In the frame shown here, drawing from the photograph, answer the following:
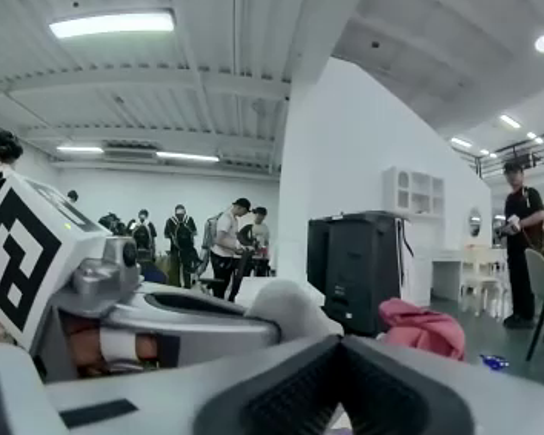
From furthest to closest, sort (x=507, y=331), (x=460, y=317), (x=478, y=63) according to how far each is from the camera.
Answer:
(x=478, y=63)
(x=460, y=317)
(x=507, y=331)

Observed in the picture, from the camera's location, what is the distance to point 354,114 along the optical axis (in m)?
2.926

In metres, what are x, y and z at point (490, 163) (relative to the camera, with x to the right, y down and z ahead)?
(6.034, -1.645, 4.512)

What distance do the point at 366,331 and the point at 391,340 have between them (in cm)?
135.5

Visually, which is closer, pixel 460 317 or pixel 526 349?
pixel 526 349

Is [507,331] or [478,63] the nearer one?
[507,331]

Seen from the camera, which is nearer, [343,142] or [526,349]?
[526,349]

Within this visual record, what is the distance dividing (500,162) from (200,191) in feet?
24.897

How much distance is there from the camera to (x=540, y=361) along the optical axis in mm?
662

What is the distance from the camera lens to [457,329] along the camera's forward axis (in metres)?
0.271

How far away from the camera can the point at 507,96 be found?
11.601 feet

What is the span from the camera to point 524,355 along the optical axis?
80.0 centimetres

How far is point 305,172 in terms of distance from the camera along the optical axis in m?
2.000

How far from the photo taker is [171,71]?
7.903 ft

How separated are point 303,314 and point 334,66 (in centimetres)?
372.4

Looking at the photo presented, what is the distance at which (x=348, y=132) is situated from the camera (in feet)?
9.387

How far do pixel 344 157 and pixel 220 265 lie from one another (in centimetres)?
203.7

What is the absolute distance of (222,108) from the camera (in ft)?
10.622

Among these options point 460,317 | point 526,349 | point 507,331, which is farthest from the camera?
point 460,317

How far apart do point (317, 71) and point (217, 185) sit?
316.7 centimetres

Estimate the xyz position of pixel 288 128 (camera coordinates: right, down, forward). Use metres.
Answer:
(0.120, -0.815, 2.066)

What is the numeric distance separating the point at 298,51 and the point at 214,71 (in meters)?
0.989

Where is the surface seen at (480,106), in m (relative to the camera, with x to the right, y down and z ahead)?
(5.644, -3.339, 4.422)
